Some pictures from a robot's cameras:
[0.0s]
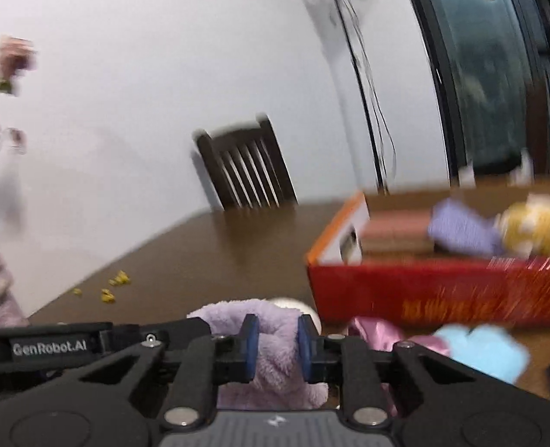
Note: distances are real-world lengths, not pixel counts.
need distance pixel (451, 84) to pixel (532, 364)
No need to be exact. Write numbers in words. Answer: Seventy inches
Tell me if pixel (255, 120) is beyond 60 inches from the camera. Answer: No
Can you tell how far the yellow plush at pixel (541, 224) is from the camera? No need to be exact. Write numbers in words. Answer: Ten inches
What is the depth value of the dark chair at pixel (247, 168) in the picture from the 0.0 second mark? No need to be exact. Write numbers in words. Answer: Forty-three inches
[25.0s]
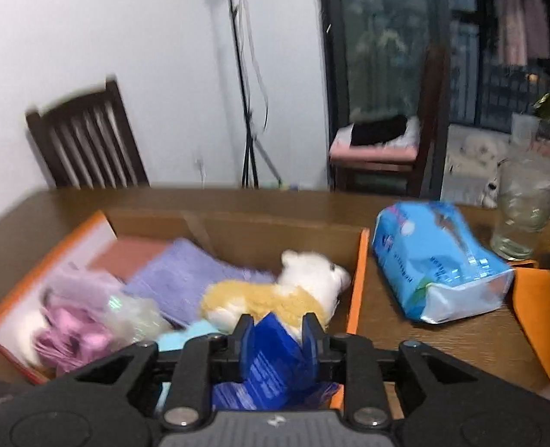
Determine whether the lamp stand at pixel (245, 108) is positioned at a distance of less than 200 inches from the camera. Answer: Yes
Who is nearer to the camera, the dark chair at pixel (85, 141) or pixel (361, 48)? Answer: The dark chair at pixel (85, 141)
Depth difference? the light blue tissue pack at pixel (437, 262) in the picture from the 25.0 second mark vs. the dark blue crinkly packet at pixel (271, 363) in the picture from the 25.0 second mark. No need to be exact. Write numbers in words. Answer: Five inches
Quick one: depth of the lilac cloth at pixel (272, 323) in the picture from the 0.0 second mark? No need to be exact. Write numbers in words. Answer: Five inches
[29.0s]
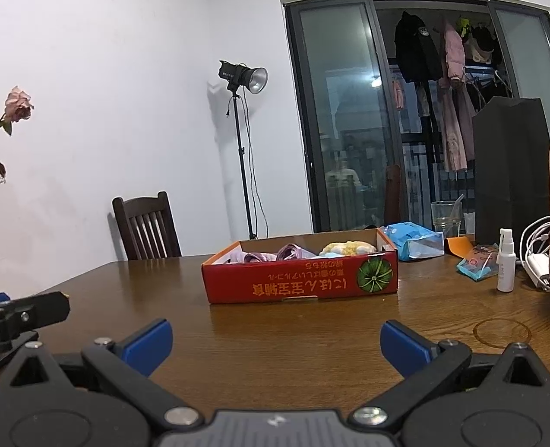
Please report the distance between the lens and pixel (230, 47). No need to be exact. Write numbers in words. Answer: Eighty-three inches
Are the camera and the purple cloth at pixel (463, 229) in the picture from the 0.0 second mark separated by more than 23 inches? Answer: No
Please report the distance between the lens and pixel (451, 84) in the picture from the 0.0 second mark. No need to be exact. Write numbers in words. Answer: Fifty-nine inches
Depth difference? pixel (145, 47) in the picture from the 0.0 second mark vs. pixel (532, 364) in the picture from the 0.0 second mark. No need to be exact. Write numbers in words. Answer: Twenty-five inches
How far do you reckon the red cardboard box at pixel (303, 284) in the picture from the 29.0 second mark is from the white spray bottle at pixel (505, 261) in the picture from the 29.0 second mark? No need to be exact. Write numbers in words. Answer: Thirteen inches
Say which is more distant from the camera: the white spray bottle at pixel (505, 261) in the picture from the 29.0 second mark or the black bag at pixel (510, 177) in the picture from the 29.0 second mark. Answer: The black bag
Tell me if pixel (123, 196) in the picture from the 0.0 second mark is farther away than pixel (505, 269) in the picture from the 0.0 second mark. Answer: Yes
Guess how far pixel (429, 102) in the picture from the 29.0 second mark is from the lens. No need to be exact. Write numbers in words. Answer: One hundred thirteen inches
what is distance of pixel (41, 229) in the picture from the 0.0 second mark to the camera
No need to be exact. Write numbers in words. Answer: Twenty-three inches
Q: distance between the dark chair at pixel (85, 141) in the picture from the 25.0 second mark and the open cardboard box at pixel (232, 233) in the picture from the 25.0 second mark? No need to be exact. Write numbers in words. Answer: Thirty-three inches
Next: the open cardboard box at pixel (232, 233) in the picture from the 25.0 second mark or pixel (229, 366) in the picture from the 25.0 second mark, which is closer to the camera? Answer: Pixel (229, 366) in the picture from the 25.0 second mark
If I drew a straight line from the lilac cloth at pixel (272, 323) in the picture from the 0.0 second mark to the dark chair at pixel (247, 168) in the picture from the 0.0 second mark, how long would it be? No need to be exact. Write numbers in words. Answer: Thirty-nine inches
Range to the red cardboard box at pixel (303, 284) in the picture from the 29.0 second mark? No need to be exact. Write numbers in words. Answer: Nineteen inches
